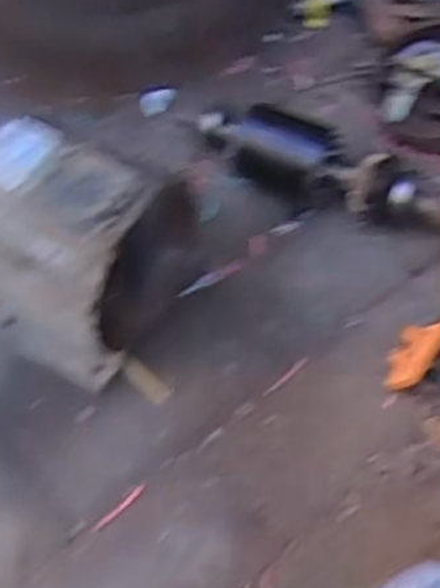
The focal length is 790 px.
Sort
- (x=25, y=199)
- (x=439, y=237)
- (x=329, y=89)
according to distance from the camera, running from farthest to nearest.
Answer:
(x=329, y=89) → (x=439, y=237) → (x=25, y=199)

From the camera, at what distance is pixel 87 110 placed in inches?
36.22

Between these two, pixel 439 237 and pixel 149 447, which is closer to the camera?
pixel 149 447

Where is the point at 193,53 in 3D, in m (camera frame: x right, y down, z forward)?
(-0.029, -0.272, 0.931)

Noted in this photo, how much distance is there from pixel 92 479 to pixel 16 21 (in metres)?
0.505

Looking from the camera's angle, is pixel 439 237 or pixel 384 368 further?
pixel 439 237

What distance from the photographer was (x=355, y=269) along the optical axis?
78.1 cm

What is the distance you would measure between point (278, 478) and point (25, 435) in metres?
0.229

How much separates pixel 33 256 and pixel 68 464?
188 mm

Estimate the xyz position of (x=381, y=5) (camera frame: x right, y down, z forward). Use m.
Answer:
(0.192, -0.336, 0.961)

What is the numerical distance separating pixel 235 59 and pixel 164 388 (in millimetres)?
437

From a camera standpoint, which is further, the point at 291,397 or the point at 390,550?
the point at 291,397

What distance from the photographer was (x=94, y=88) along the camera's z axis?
3.153 ft

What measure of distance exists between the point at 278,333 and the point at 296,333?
0.017 m

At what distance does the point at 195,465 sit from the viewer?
67.2 cm

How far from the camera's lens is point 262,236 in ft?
2.653

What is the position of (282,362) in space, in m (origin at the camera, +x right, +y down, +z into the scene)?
(0.058, 0.064, 0.728)

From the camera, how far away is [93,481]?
67.4 centimetres

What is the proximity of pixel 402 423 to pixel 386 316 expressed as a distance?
4.34 inches

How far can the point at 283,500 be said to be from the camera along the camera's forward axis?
0.656 meters

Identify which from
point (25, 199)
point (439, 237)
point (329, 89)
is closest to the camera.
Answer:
point (25, 199)

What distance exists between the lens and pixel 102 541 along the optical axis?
2.110 feet

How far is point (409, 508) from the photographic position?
645mm
